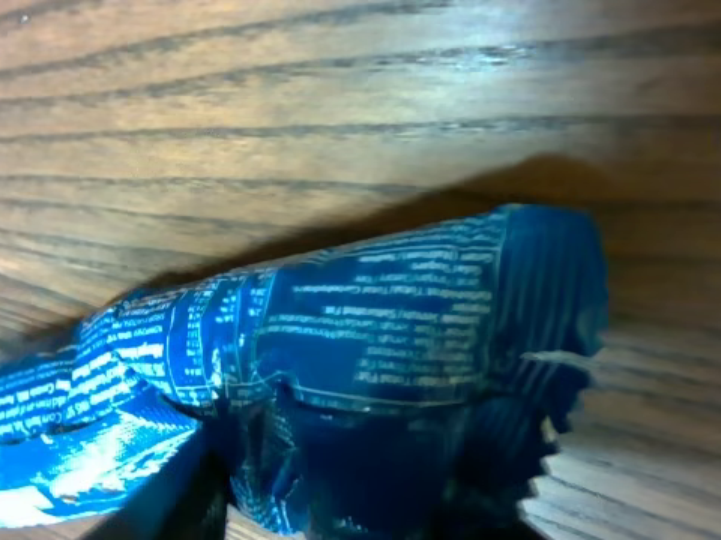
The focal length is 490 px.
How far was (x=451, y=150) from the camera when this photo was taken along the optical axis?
0.069 meters

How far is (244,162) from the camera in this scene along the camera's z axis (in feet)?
0.268

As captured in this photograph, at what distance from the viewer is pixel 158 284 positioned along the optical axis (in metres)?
0.106

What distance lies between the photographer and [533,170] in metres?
0.066

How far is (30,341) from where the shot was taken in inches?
5.67

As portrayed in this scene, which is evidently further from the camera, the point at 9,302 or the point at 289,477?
the point at 9,302

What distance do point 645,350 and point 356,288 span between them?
4.3 centimetres

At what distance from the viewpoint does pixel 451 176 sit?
0.071 metres

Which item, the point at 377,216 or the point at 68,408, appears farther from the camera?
the point at 68,408

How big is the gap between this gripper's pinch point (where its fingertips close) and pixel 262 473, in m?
0.021

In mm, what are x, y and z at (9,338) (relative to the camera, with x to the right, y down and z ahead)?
(-114, 22, 148)

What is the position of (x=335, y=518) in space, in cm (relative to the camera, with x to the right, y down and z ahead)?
(-0.3, 3.4, 6.6)

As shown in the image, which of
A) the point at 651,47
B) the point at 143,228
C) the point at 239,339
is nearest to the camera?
the point at 651,47

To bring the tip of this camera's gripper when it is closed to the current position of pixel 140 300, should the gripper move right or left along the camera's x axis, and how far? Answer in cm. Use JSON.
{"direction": "left", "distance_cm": 3.8}

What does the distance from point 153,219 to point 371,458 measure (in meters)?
0.065

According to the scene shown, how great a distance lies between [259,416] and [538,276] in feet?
0.148

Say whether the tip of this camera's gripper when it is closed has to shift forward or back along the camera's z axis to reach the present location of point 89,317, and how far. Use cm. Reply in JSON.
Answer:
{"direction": "forward", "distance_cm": 2.7}

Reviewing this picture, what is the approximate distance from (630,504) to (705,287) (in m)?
0.045

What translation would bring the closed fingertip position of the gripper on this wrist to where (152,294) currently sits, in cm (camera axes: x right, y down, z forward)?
(-3.6, -2.9, 0.6)

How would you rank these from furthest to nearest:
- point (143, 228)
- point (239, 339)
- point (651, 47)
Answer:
point (143, 228), point (239, 339), point (651, 47)

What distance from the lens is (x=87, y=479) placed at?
0.352ft

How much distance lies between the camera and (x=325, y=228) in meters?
0.083

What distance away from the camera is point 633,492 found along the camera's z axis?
8.7 centimetres

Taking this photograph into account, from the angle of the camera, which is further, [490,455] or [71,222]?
[71,222]

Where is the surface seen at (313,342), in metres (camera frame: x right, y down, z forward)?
(-0.007, 0.010, 0.069)

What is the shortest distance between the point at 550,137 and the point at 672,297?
2.7 centimetres

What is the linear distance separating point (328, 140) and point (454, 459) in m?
0.049
